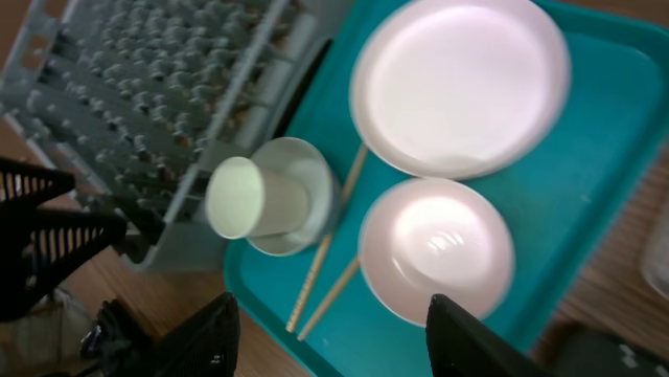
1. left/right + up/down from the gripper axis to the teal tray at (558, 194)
To center the teal tray at (558, 194) on the tool axis, the gripper moves 189 millimeters right and 51 millimeters down.
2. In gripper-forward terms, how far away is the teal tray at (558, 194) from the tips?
The teal tray at (558, 194): 183 millimeters.
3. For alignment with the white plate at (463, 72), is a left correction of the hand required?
Nope
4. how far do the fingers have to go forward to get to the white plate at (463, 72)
That'd be 266 millimeters.
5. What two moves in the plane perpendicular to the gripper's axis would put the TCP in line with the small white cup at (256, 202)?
In the gripper frame, pointing the fingers straight at the small white cup at (256, 202) calls for a shift of 68 millimeters left and 68 millimeters down.
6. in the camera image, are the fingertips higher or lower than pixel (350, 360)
In the camera image, the fingertips appear higher than pixel (350, 360).
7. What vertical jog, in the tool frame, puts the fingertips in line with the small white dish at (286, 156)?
In the end effector's frame, the vertical correction needed to align with the small white dish at (286, 156) is 49 millimeters down.
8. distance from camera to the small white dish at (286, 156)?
The camera is 362 millimeters from the small white dish at (286, 156).
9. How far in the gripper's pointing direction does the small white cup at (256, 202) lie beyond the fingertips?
198 millimeters along the approach axis.
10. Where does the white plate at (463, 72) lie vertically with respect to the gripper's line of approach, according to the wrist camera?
About 37 millimeters up.
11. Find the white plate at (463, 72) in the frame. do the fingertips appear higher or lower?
The fingertips are lower in the frame.
